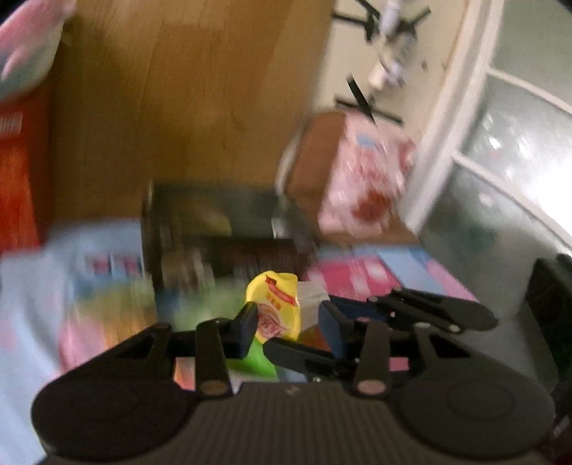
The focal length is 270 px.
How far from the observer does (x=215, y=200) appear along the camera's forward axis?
343mm

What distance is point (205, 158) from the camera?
0.400m

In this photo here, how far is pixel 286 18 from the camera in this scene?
0.959 feet

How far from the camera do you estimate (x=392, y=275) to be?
43.9 centimetres

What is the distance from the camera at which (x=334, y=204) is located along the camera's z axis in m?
0.495

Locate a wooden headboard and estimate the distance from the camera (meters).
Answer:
(178,107), 0.321 meters

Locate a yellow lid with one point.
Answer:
(276, 308)

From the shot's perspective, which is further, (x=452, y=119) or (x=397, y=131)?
(x=452, y=119)

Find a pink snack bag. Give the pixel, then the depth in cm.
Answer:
[361,182], 46.7 cm

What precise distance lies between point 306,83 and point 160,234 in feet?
1.097

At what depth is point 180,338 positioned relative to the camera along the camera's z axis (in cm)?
8.6

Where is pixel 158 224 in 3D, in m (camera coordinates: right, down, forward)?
(-0.127, -0.020, 0.229)

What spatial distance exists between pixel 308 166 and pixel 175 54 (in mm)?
318

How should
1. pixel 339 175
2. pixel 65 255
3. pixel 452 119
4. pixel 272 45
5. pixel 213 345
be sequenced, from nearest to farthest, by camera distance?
pixel 213 345 → pixel 65 255 → pixel 272 45 → pixel 339 175 → pixel 452 119

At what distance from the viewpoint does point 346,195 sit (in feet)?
1.574

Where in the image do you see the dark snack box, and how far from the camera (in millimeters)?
(217,247), 260 millimeters

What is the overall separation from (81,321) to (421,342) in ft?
0.906

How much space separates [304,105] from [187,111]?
0.639 ft

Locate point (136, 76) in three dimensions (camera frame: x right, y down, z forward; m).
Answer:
(-0.212, -0.230, 0.259)

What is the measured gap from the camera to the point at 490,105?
1.503 feet

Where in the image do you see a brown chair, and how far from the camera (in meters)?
[307, 157], 0.486 meters

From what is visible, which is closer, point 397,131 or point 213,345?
point 213,345
